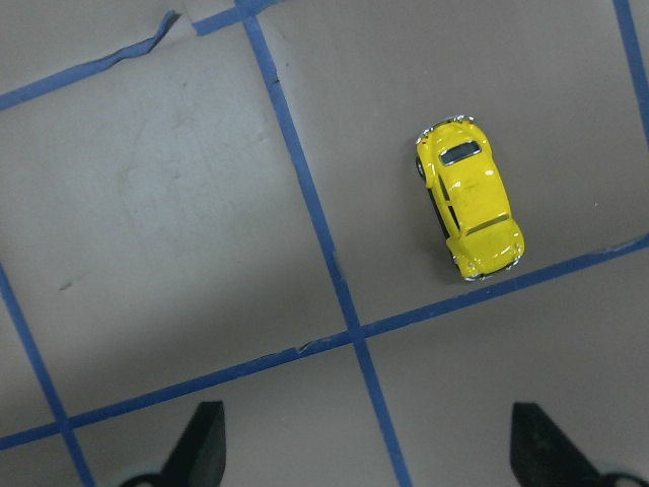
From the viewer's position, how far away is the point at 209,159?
312mm

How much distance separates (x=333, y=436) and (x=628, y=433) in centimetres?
21.4

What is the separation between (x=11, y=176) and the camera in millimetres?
315

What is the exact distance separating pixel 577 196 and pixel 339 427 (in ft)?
0.755

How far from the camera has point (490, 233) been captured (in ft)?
1.001

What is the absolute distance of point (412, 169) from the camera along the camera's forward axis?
0.311m

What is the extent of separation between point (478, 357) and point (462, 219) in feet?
0.332

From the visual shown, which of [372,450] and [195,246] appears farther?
[372,450]

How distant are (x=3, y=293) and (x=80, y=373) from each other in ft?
0.254

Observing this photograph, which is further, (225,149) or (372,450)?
(372,450)

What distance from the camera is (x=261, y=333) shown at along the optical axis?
32.9cm

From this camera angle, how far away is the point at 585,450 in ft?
1.118

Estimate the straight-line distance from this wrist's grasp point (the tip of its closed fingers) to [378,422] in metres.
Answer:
0.194

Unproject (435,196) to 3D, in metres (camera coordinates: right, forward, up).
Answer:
(0.070, 0.307, 0.030)

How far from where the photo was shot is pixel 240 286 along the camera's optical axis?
12.78 inches

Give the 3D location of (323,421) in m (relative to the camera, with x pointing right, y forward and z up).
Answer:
(-0.004, 0.339, -0.129)

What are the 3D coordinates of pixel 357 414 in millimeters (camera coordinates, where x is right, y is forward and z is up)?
(21, 338, -124)

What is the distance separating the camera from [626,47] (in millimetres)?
299

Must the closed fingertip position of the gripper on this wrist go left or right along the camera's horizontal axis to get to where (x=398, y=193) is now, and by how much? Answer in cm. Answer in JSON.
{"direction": "right", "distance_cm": 3.4}

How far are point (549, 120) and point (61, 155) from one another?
0.323m

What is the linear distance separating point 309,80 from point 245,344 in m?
0.184

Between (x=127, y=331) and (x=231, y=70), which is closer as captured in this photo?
(x=231, y=70)

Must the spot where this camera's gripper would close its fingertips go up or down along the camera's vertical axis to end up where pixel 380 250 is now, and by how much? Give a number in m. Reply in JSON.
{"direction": "up", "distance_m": 0.053}

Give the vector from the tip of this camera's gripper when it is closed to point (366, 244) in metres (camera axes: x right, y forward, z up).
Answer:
(0.014, 0.159, 0.058)

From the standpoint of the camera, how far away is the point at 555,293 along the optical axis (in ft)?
1.060
